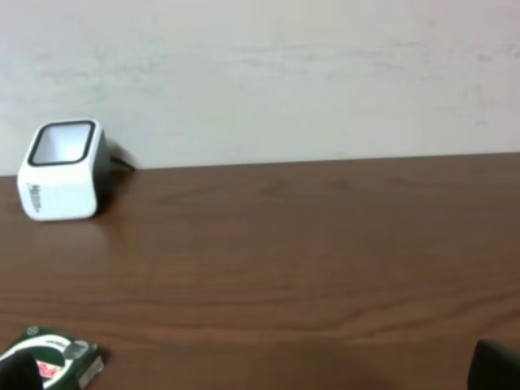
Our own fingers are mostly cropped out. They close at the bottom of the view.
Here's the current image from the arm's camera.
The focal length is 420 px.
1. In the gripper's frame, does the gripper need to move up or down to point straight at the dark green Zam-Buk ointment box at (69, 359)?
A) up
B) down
B
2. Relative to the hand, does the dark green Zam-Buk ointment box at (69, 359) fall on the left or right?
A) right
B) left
B
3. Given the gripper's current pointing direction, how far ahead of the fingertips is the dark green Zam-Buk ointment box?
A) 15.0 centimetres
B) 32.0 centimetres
A
